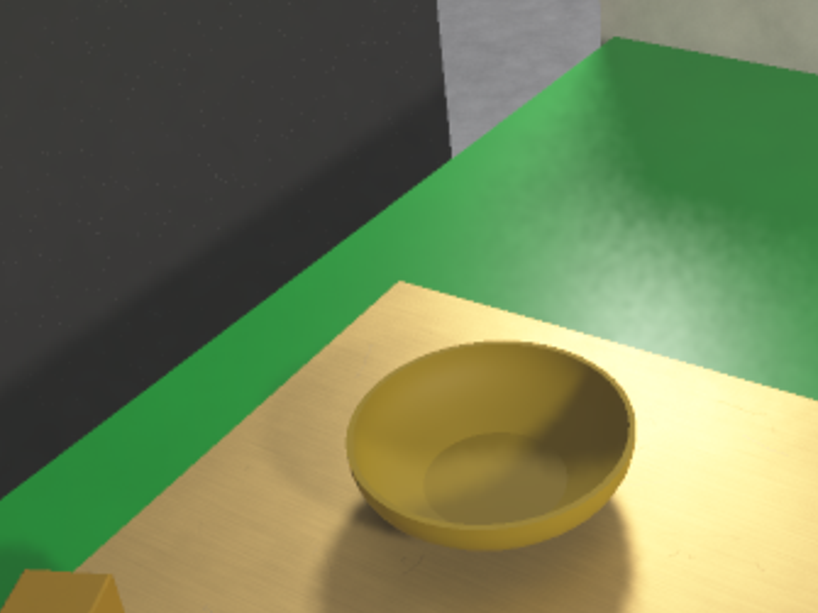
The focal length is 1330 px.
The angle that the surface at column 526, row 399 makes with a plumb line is 55 deg.
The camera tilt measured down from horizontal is 34 deg.
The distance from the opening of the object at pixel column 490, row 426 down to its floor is 0.031 m.
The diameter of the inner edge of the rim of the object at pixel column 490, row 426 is 0.123 m.
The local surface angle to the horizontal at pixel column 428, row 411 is 37 deg.
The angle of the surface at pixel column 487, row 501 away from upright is 90 deg.
